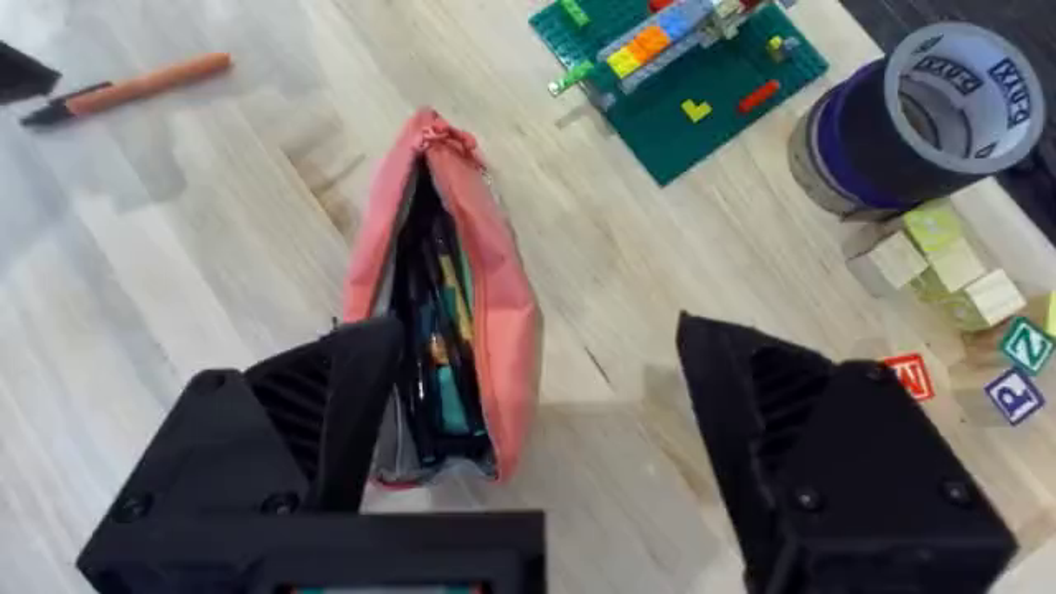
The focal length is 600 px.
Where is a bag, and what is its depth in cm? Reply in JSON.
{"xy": [502, 289], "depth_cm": 33.3}
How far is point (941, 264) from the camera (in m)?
0.392
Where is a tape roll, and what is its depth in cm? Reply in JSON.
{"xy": [924, 108], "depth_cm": 40.5}
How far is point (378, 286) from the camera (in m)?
0.325
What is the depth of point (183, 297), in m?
0.405
